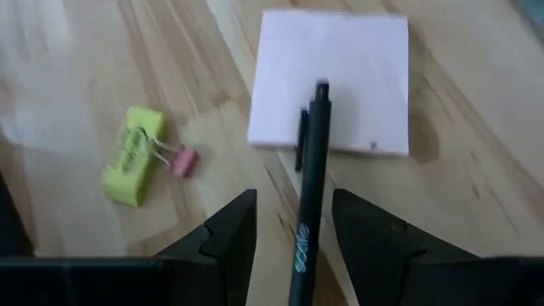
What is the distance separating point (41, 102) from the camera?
16.5cm

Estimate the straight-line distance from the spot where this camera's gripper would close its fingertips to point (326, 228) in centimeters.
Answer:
2.7

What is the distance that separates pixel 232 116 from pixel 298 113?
36 millimetres

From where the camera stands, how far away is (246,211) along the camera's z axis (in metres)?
0.083

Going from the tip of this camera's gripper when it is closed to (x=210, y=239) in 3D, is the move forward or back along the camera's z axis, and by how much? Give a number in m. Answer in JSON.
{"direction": "back", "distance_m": 0.044}

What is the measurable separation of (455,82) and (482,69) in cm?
1.6

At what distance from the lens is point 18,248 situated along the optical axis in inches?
5.38

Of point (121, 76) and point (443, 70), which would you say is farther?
point (121, 76)

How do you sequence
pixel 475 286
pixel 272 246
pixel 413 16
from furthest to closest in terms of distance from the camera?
pixel 413 16 > pixel 272 246 > pixel 475 286

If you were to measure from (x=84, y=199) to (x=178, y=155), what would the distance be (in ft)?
0.188

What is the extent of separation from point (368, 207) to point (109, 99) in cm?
15.3

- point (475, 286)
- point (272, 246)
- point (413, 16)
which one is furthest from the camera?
point (413, 16)

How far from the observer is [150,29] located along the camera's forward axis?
6.63 inches

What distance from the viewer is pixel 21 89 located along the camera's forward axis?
0.554 ft

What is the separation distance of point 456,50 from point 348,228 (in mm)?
117

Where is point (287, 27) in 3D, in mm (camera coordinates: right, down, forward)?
(8, -69, 149)

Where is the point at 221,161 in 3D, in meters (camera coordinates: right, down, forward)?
(-0.027, 0.003, 0.142)

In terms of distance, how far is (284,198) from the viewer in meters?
0.133

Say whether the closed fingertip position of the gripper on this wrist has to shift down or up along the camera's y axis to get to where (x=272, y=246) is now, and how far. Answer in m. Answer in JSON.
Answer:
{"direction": "down", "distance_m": 0.024}

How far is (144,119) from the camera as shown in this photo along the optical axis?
14.5cm

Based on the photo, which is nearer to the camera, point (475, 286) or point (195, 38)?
point (475, 286)

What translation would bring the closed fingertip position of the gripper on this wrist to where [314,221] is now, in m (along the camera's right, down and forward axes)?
(0.007, 0.008, 0.004)

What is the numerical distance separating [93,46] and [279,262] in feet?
0.559

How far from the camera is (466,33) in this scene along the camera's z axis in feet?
0.468

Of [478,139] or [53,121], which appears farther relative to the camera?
[53,121]

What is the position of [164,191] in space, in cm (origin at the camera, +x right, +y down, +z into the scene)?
(-5.6, 1.9, 14.1)

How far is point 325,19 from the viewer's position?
14.7cm
